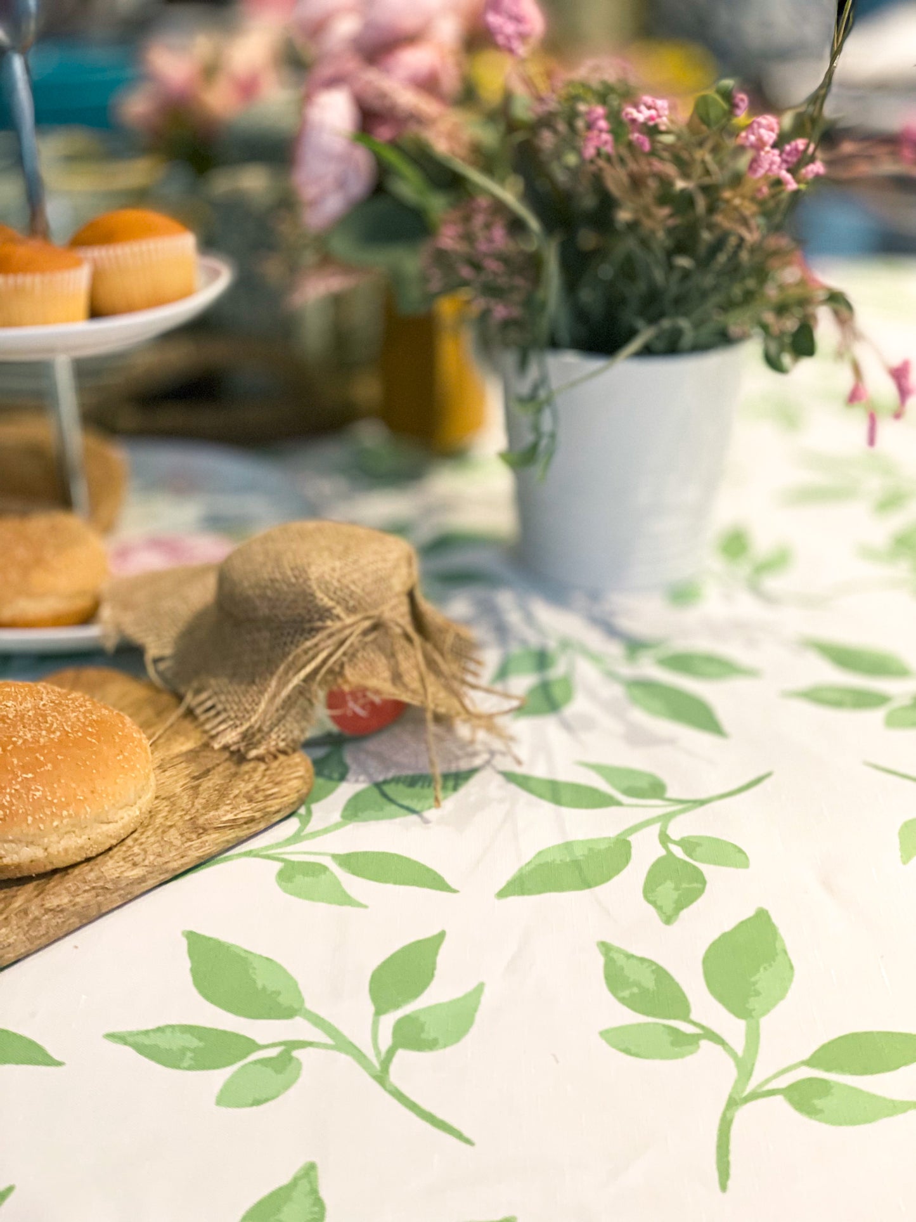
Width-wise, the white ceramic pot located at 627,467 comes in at 5.7 inches.
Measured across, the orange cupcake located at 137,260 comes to 2.6 inches.
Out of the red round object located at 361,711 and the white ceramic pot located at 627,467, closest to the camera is the red round object.
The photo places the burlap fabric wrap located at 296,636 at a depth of 27.8 inches.
